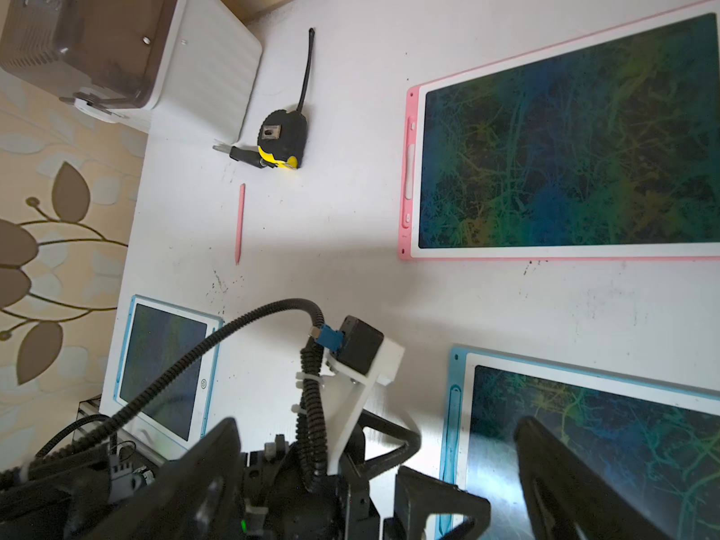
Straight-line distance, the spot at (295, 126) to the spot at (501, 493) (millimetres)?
438 millimetres
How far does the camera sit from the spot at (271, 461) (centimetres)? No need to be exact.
21 centimetres
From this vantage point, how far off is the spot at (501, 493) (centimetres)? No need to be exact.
25 centimetres
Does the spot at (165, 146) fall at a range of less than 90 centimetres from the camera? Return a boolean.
true
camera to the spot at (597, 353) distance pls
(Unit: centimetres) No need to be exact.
23 centimetres
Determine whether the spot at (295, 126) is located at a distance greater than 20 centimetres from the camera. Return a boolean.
true
